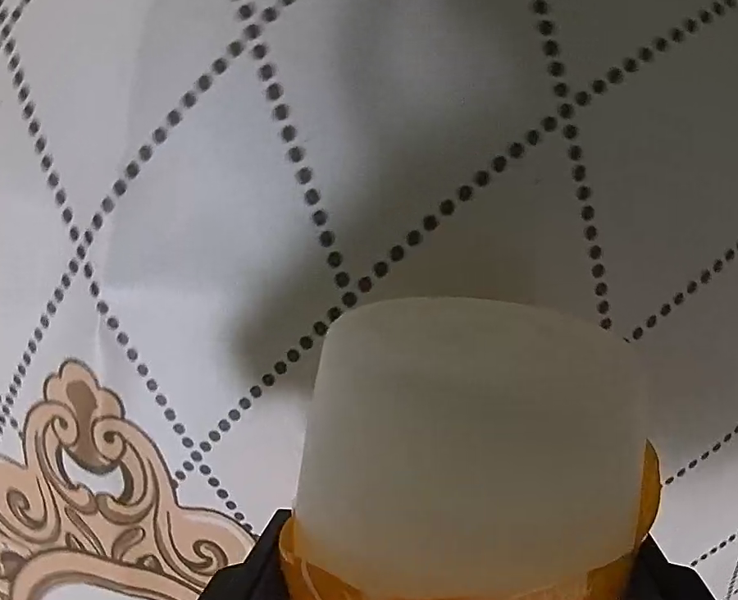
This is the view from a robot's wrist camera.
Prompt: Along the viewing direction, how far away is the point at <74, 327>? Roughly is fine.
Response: 128 mm

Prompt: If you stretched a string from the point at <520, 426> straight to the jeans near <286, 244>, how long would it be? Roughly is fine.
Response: Jeans not found

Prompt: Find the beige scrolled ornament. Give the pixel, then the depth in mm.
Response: <80, 484>, 149 mm

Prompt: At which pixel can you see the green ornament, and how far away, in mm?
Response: Not in the image

